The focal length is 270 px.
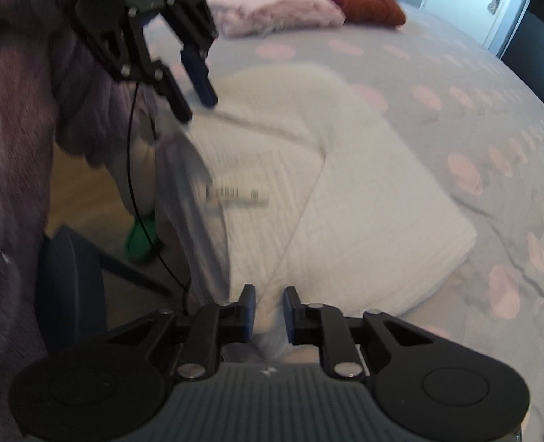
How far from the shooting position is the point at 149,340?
65mm

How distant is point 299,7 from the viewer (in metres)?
0.410

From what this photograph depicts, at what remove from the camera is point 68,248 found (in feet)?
0.781

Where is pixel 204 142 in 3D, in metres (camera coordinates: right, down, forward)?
(-0.057, -0.067, 0.216)

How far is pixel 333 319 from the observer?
84 millimetres

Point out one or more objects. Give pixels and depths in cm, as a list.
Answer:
- small printed label (236, 196): 19.7 cm

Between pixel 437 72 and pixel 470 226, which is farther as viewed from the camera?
pixel 437 72

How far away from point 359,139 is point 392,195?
6.5cm

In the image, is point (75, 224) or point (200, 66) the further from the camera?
point (75, 224)

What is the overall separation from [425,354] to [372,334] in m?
0.021

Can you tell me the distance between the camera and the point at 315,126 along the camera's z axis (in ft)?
0.770

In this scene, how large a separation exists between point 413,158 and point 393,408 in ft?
0.794

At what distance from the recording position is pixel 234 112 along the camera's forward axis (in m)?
0.231

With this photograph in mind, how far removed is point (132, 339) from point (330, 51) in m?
0.522

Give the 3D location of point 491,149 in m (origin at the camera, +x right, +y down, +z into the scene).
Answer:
(0.398, -0.133, 0.352)

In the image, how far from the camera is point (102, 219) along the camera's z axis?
29.89 inches

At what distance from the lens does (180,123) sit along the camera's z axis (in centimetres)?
22.0

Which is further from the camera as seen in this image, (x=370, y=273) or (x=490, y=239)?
(x=490, y=239)
